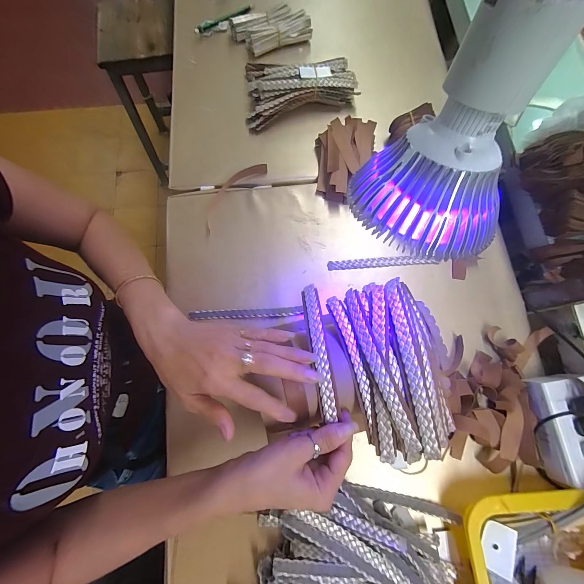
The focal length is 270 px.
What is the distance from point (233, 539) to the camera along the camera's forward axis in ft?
1.060

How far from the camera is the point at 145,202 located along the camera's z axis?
1.190m

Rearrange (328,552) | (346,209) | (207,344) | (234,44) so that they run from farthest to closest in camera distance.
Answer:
1. (234,44)
2. (346,209)
3. (328,552)
4. (207,344)

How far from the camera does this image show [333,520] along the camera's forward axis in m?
0.315

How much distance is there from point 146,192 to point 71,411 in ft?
3.958

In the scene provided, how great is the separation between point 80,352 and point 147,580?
28.53 inches

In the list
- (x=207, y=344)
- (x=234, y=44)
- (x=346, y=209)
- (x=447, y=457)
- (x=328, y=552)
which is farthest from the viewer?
(x=234, y=44)

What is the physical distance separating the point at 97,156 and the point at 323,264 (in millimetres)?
1331

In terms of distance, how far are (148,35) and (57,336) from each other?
99.6 cm

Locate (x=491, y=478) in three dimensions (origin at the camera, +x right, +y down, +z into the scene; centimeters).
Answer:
(25.6, 23.9, 35.1)

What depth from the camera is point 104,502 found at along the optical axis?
28.0 cm

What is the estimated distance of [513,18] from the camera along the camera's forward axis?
0.311 ft

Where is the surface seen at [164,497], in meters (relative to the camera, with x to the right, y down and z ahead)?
(-0.121, 0.195, 0.260)

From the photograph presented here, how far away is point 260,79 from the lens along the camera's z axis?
0.463 meters

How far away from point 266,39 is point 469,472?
0.770 metres

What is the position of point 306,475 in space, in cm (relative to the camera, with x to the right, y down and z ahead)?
(1.3, 16.2, 24.2)

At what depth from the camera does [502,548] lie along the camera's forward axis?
0.321m

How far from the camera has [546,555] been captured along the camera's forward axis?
326mm

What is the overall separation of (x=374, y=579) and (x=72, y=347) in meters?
0.386

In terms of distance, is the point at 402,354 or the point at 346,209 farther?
the point at 346,209

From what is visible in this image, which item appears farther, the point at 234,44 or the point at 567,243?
the point at 234,44

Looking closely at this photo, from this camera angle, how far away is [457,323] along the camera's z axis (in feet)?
1.311

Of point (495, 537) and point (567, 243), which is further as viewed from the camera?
point (567, 243)
